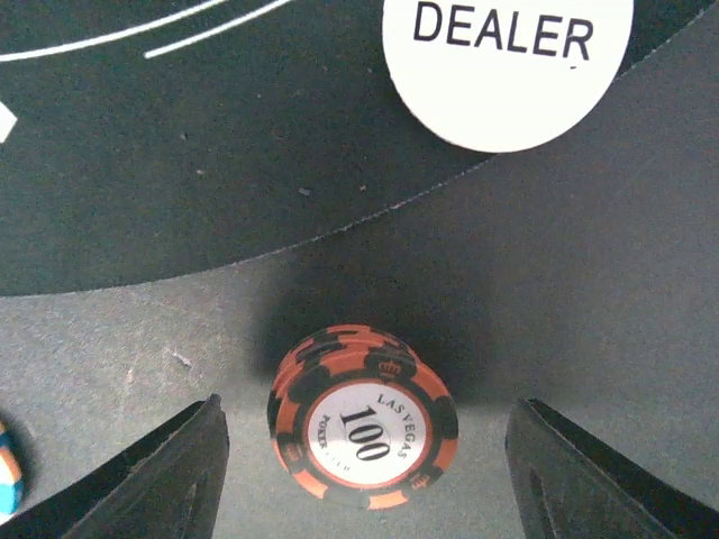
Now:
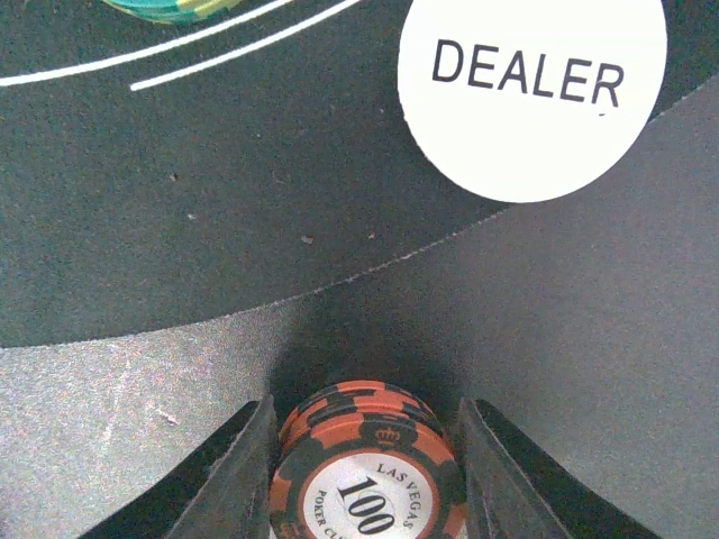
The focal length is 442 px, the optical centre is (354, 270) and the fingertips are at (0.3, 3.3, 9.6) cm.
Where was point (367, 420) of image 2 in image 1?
[372, 352]
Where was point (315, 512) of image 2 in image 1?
[318, 436]
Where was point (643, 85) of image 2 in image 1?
[611, 38]
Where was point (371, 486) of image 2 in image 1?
[370, 415]
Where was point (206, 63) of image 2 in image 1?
[211, 31]
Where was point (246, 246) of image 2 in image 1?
[250, 198]
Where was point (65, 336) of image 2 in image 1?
[91, 283]
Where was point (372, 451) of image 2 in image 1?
[374, 382]
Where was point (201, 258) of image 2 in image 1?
[210, 210]
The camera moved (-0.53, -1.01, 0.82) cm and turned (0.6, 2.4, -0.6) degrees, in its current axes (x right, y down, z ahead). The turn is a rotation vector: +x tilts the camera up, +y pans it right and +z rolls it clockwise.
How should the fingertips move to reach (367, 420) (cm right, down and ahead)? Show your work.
In image 1: (372, 352)
Lens distortion: small
Corrected for the turn = (372, 352) rotated by (-0.6, -2.4, 0.6) degrees = (353, 357)
Disparity in y = 357 - 420 = -63 px
Pixels from centre = 357 - 270 = 87 px
Depth = (focal length * move down - pixels from centre * move ahead) / disparity = (442 * (-1.01) - 87 * 0.82) / (-63) = (-446.42 - 71.34) / (-63) = -517.76 / (-63) = 8.2 cm
Right of the camera = (x - centre x) * depth / focal length = (367 - 354) * 8.2 / 442 = 0.2 cm
Down from the camera = (y - centre y) * depth / focal length = (420 - 270) * 8.2 / 442 = 2.8 cm
From the fingertips = (right, down, depth) - fingertips = (0.2, 2.8, 8.2) - (0.3, 3.3, 9.6) = (-0.1, -0.5, -1.4) cm
Would closing now pinch that exact spot? maybe
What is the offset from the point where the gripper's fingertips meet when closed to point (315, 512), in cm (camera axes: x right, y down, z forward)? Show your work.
In image 1: (318, 436)
Lens distortion: small
Corrected for the turn = (318, 436) rotated by (-0.6, -2.4, 0.6) degrees = (297, 442)
Disparity in y = 442 - 512 = -70 px
Pixels from centre = 442 - 270 = 172 px
Depth = (focal length * move down - pixels from centre * move ahead) / disparity = (442 * (-1.01) - 172 * 0.82) / (-70) = (-446.42 - 141.04) / (-70) = -587.46 / (-70) = 8.4 cm
Right of the camera = (x - centre x) * depth / focal length = (315 - 354) * 8.4 / 442 = -0.7 cm
Down from the camera = (y - centre y) * depth / focal length = (512 - 270) * 8.4 / 442 = 4.6 cm
From the fingertips = (right, down, depth) - fingertips = (-0.7, 4.6, 8.4) - (0.3, 3.3, 9.6) = (-1.0, 1.3, -1.2) cm
Would closing now pinch that exact spot? yes
